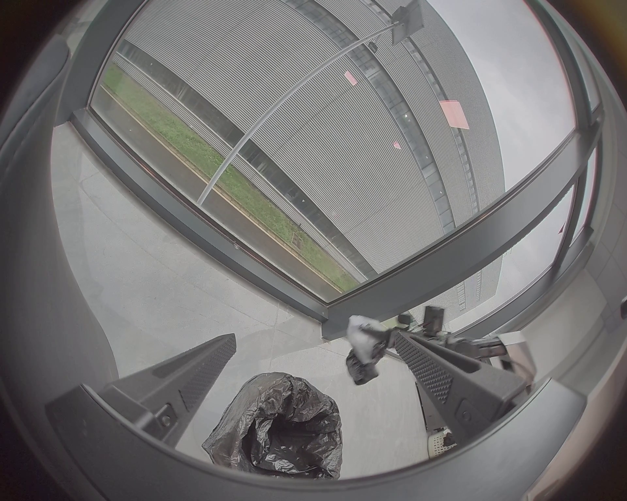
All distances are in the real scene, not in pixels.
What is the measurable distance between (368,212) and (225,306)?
1.752 feet

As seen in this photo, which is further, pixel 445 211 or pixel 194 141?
pixel 445 211

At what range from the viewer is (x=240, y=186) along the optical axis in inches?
18.11

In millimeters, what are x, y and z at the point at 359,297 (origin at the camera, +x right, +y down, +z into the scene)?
(204, 204, 726)

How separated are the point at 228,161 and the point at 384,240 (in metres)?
0.573

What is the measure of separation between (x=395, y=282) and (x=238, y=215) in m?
0.640

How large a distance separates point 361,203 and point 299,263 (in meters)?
0.317

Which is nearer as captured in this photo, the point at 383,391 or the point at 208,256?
the point at 208,256

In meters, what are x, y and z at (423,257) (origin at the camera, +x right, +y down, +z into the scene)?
(0.447, 0.023, 0.616)

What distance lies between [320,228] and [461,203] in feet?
1.783

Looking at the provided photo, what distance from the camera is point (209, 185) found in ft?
1.472

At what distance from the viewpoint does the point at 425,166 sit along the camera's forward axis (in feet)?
1.403

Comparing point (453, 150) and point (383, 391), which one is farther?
point (383, 391)

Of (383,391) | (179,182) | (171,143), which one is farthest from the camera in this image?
(383,391)

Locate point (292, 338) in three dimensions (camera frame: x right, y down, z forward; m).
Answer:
(-0.081, 0.329, 0.598)

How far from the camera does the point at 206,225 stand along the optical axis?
1.647 feet

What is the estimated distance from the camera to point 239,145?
385 mm

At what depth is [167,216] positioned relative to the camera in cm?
41.3

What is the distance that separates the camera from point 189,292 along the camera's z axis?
0.395m

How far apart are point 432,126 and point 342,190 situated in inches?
13.23

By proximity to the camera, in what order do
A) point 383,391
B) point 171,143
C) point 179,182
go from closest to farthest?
point 171,143, point 179,182, point 383,391

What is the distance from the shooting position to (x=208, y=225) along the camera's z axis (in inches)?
19.94

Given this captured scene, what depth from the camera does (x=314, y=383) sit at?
0.543 m
